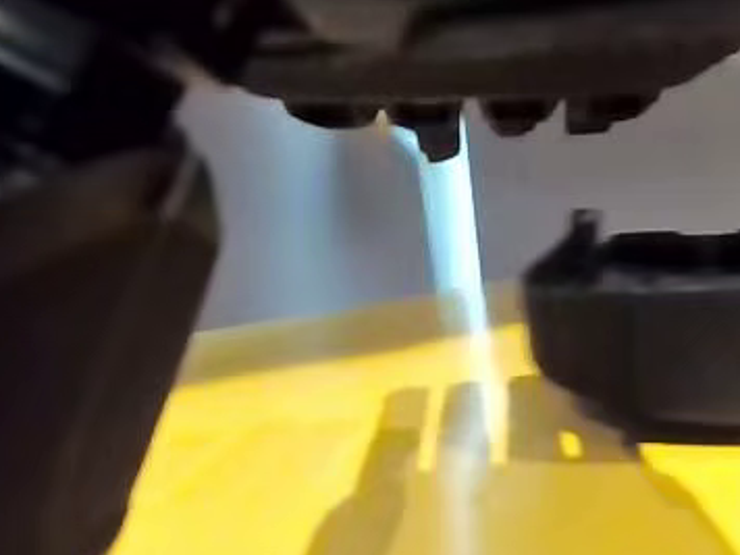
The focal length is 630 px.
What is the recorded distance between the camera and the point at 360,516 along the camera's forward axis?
150 mm

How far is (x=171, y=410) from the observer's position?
246mm

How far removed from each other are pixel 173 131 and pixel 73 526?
4.2 cm

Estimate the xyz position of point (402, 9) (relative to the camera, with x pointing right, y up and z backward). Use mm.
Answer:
(3, 25, -58)

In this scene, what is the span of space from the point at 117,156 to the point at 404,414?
0.163m

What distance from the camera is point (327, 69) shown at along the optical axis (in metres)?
0.068

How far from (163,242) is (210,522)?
11.3cm

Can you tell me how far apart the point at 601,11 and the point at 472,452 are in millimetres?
139

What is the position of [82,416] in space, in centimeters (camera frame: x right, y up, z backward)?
(-2.7, -1.3, -6.4)

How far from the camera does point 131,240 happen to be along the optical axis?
0.063 metres

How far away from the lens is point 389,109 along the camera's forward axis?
4.19 inches

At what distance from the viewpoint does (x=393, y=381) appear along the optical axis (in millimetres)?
247

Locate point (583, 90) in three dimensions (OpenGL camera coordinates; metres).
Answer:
(0.026, 0.022, -0.073)

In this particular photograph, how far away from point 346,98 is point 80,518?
2.12 inches

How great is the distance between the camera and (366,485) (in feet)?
0.541

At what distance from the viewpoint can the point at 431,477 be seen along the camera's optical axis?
164 mm

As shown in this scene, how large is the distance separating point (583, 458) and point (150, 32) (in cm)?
14.6

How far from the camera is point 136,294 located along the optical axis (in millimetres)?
66
